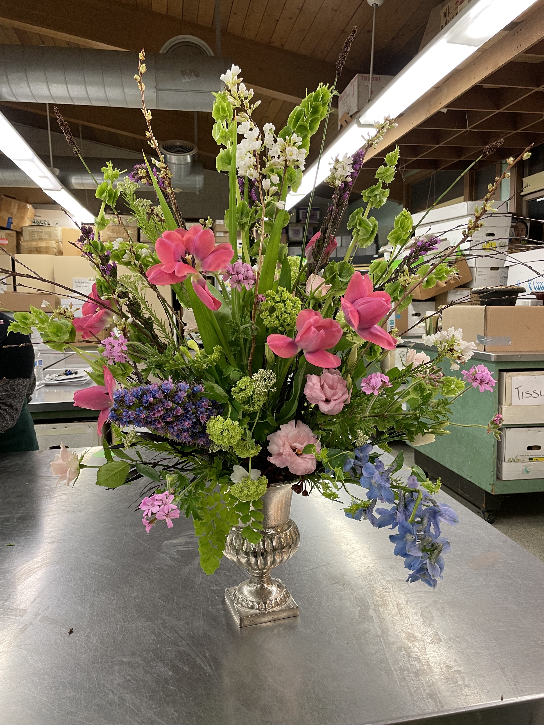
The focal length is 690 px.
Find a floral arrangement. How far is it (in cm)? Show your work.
Pixel: (262, 342)
Edges: (141, 55), (432, 586)
Span in the image = √((432 - 141)² + (586 - 55)²) = 606 px
Actual span ≈ 76.9 cm
Depth = focal length × actual span / span in the image = 690 × 76.9 / 606 = 87.6 cm
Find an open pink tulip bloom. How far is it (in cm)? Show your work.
Pixel: (190, 260)
Edges: (155, 251), (224, 267)
Span in the image = √((224 - 155)² + (267 - 251)²) = 71 px
Actual span ≈ 8.0 cm
Depth = focal length × actual span / span in the image = 690 × 8.0 / 71 = 77.7 cm
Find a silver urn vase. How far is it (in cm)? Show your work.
Pixel: (262, 562)
Edges: (252, 623), (278, 484)
Span in the image = √((278 - 252)² + (623 - 484)²) = 141 px
Actual span ≈ 20.1 cm
Depth = focal length × actual span / span in the image = 690 × 20.1 / 141 = 98.4 cm
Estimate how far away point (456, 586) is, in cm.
108.5
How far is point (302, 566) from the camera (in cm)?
114.1
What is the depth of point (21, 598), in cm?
105.3
